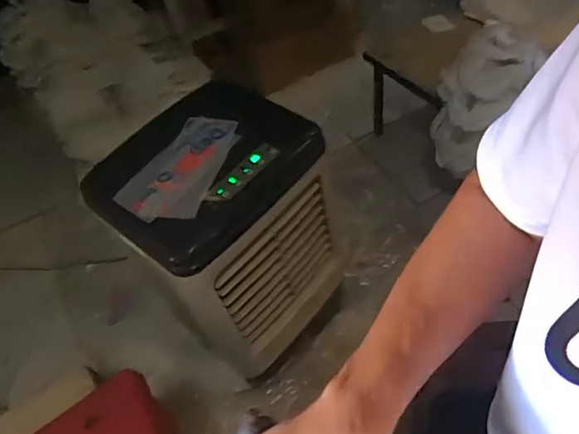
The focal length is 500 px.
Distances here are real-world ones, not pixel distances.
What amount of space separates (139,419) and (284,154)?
491 millimetres

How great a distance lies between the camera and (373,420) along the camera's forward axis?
0.330 meters

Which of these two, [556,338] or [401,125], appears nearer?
[556,338]

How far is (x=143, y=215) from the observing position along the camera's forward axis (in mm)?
847

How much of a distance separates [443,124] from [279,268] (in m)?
0.664

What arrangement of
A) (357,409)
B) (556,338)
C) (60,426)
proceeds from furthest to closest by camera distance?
(60,426), (357,409), (556,338)

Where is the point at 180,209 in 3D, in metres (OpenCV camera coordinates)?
(-0.183, -0.013, 0.845)

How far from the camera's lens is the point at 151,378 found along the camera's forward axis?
155.3 cm

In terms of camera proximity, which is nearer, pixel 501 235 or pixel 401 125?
pixel 501 235

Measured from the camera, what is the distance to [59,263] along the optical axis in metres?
1.716

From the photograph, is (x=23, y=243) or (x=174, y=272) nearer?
(x=174, y=272)

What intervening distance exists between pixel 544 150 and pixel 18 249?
1729 mm

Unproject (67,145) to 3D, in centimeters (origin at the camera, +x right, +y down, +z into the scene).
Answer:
(-80.2, -26.1, 185.4)

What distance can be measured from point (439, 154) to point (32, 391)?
4.744ft

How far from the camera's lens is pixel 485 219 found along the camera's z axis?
40.4 centimetres

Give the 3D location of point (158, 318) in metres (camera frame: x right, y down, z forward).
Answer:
(-0.421, 0.329, 1.630)

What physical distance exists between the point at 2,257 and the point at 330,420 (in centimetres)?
161.4

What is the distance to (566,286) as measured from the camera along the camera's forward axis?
0.287 metres

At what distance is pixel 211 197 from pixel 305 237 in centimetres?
31.0

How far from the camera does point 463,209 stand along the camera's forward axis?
411mm

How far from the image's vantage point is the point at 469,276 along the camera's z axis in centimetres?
39.0

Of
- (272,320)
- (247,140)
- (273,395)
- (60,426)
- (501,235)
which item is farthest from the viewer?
(273,395)

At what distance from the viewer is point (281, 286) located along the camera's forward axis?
1.109m
